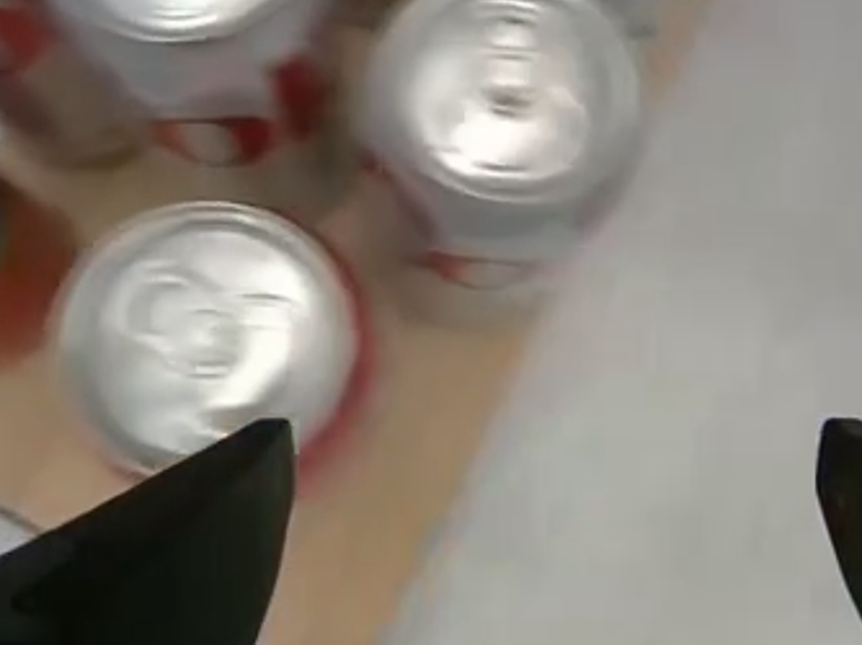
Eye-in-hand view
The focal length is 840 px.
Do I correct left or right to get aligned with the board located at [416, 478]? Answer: Left.
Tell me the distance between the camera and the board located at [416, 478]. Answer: About 0.277 m.
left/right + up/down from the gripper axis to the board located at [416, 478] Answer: Left by 0.029 m and down by 0.092 m.
